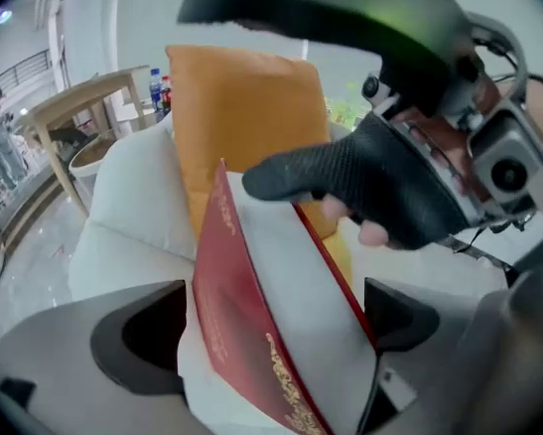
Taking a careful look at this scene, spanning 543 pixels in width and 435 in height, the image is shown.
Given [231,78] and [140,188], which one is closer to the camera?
[231,78]

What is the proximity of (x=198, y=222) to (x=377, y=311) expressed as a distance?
298 millimetres

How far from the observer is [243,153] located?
0.241m

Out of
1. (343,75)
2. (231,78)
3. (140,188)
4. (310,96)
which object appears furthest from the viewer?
(343,75)

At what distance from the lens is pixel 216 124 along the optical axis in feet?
0.685

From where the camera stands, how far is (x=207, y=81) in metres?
0.178

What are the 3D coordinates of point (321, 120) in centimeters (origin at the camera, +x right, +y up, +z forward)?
(11.6, 22.9, 30.2)

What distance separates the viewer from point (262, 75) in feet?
0.700

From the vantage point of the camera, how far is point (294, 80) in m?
0.247

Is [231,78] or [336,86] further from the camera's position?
[336,86]

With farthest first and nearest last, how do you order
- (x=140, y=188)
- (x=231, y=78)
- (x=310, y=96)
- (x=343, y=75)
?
(x=343, y=75) > (x=310, y=96) > (x=140, y=188) > (x=231, y=78)

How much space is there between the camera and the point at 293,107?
0.262m

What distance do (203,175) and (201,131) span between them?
72 millimetres

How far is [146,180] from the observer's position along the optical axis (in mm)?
235

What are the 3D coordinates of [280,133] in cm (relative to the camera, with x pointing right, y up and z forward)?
(1.6, 16.3, 26.5)

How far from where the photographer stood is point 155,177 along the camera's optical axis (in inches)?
9.68

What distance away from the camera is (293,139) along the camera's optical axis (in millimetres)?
281

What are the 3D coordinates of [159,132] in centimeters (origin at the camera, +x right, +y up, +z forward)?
(-25.3, 18.4, 26.2)

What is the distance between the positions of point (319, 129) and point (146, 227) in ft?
1.374

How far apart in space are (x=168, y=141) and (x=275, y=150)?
23.8 centimetres

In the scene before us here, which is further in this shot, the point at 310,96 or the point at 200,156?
the point at 310,96

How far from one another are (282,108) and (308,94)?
0.090 m

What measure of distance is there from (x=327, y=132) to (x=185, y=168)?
32.7 centimetres
